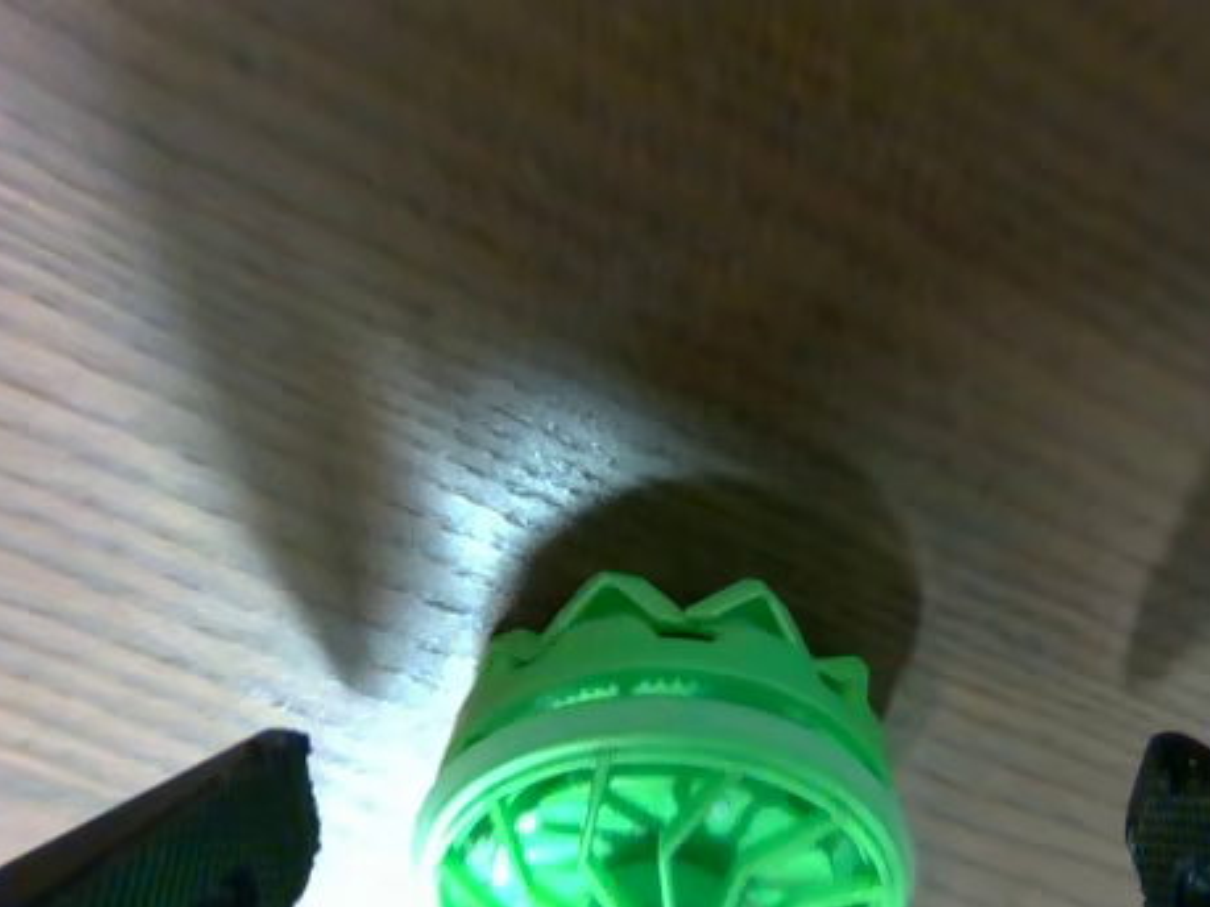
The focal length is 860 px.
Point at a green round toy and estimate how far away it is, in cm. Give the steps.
Location: (660, 808)
Edges: (446, 761), (887, 761)
Size in pixels = 887 − 446 = 441 px
Actual size ≈ 4.3 cm
Distance = focal length × actual size / size in pixels = 860 × 4.3 / 441 = 8.4 cm
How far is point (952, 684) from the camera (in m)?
0.104
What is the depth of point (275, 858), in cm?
8.9
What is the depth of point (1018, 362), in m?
0.082
